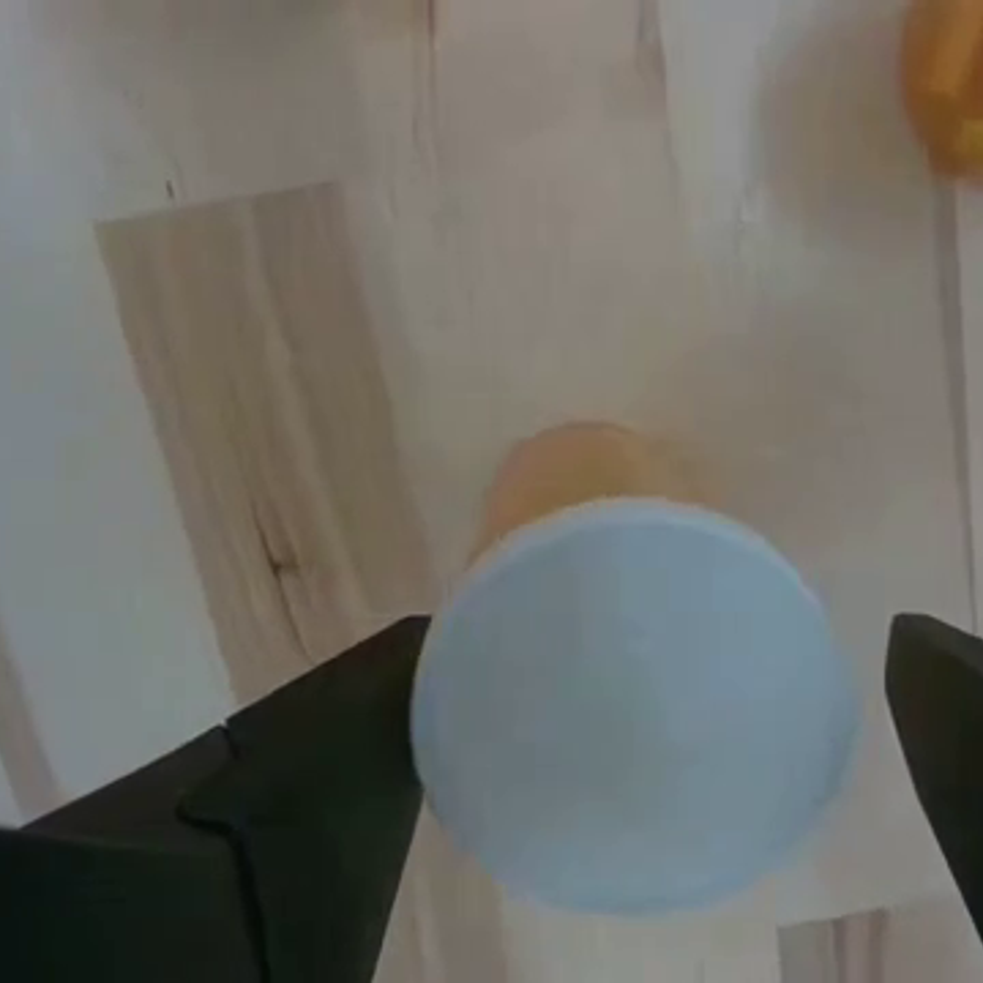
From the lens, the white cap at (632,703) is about 8.6 centimetres away.
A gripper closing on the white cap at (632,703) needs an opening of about 4.4 centimetres.
